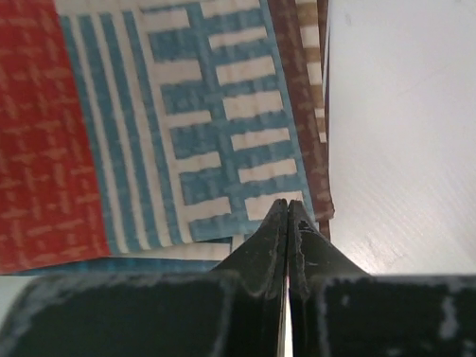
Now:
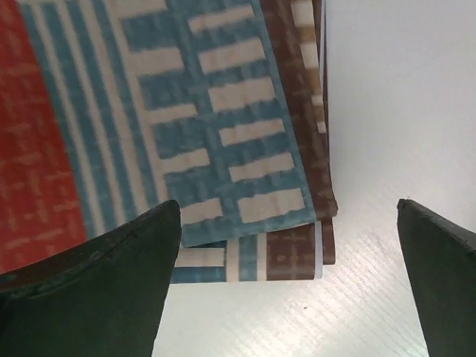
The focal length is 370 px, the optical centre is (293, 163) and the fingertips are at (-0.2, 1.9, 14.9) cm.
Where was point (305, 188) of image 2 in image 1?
[306, 190]
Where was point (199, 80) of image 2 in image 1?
[215, 90]
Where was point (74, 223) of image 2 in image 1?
[93, 214]
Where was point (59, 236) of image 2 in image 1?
[78, 226]
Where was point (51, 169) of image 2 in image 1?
[75, 164]
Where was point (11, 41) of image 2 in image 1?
[50, 47]
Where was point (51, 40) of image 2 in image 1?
[85, 48]
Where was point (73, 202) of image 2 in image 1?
[93, 195]
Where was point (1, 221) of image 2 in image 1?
[26, 209]
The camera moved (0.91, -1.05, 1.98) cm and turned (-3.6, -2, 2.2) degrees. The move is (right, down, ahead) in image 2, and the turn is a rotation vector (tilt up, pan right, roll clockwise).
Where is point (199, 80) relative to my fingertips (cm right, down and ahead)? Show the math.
In image 1: (215, 90)
Lens distortion: small
With the camera's turn undone = (215, 90) rotated by (3.6, 2, -2.2) degrees = (224, 69)
Parallax in x = 224 - 199 = 25 px
Pixels from centre = 224 - 293 = -69 px
Depth = (focal length · move right - pixels from centre · move ahead) / parallax = (370 · 0.91 - (-69) · 1.98) / 25 = (336.7 - (-136.62)) / 25 = 473.32 / 25 = 18.9 cm
Right of the camera = (x - centre x) · depth / focal length = (199 - 293) · 18.9 / 370 = -4.8 cm
Down from the camera = (y - centre y) · depth / focal length = (80 - 163) · 18.9 / 370 = -4.2 cm
From the fingertips = (right, down, depth) - fingertips = (-4.8, -4.2, 18.9) - (-0.2, 1.9, 14.9) = (-4.6, -6.1, 4.0) cm
Between the fingers? no
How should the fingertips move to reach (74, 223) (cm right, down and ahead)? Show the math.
In image 1: (93, 214)
Lens distortion: small
With the camera's turn undone = (93, 214) rotated by (3.6, 2, -2.2) degrees = (112, 197)
Parallax in x = 112 - 74 = 38 px
Pixels from centre = 112 - 293 = -181 px
Depth = (focal length · move right - pixels from centre · move ahead) / parallax = (370 · 0.91 - (-181) · 1.98) / 38 = (336.7 - (-358.38)) / 38 = 695.08 / 38 = 18.3 cm
Right of the camera ≈ -11.0 cm
Down from the camera ≈ 3.0 cm
From the fingertips = (right, down, depth) - fingertips = (-11.0, 3.0, 18.3) - (-0.2, 1.9, 14.9) = (-10.8, 1.1, 3.4) cm
Between the fingers? no
